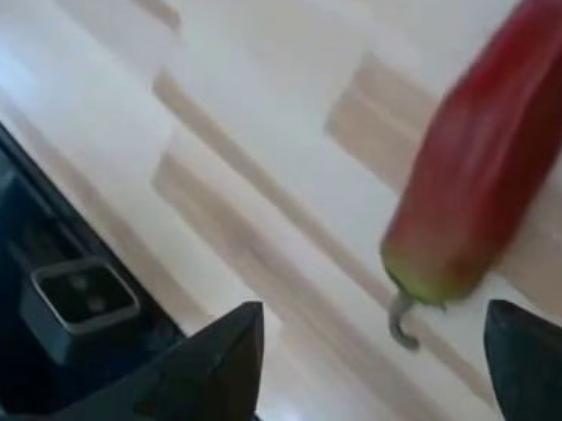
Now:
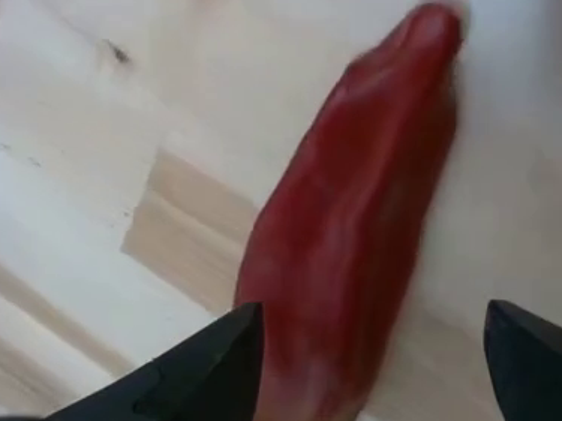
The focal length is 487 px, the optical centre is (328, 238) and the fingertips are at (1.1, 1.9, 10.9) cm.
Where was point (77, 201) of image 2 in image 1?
[294, 90]
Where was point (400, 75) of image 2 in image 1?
out of view
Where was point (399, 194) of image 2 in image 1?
[561, 89]
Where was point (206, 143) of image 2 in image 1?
[404, 49]
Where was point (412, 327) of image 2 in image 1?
[548, 208]
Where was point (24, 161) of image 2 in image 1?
[259, 57]
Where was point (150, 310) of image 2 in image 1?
[342, 182]
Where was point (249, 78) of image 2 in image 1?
out of view
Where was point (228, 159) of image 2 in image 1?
[419, 63]
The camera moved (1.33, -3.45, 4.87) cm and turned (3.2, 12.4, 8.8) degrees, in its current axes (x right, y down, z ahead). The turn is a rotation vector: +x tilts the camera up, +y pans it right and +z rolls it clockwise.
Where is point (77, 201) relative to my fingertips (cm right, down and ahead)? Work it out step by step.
Match in image 1: (294, 90)
Lens distortion: small
Corrected for the turn = (294, 90) rotated by (-3.2, -12.4, -8.8) degrees = (165, 129)
Disparity in x = 165 - 77 = 88 px
Pixels from centre = 165 - 328 = -163 px
Depth = (focal length * move right - pixels from centre * move ahead) / disparity = (487 * 1.33 - (-163) * 4.87) / 88 = (647.71 - (-793.81)) / 88 = 1441.52 / 88 = 16.4 cm
Right of the camera = (x - centre x) * depth / focal length = (77 - 328) * 16.4 / 487 = -8.5 cm
Down from the camera = (y - centre y) * depth / focal length = (201 - 238) * 16.4 / 487 = -1.2 cm
Offset = (right, down, depth) - fingertips = (-8.5, -1.2, 16.4) - (1.1, 1.9, 10.9) = (-9.6, -3.1, 5.5) cm
Between the fingers? no
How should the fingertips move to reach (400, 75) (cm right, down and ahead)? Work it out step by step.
Match in image 1: out of view, so can't triangulate
Depth by eye: about 10.9 cm
Right of the camera = (x - centre x) * depth / focal length = (400 - 328) * 10.9 / 487 = 1.6 cm
Down from the camera = (y - centre y) * depth / focal length = (75 - 238) * 10.9 / 487 = -3.6 cm
Offset = (right, down, depth) - fingertips = (1.6, -3.6, 10.9) - (1.1, 1.9, 10.9) = (0.5, -5.5, 0.0) cm
Between the fingers? no
